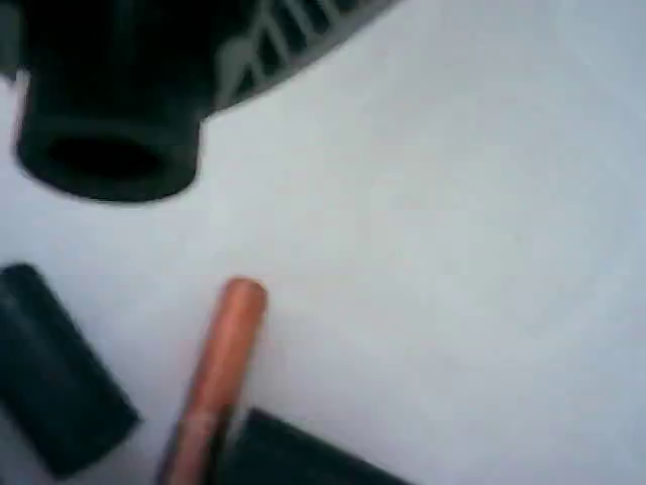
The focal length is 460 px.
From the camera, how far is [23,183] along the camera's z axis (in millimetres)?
221

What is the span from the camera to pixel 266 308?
0.24 meters

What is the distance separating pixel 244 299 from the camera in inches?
9.05

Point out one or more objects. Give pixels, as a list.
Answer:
- black sleeve (63,376)
- bolt (224,354)
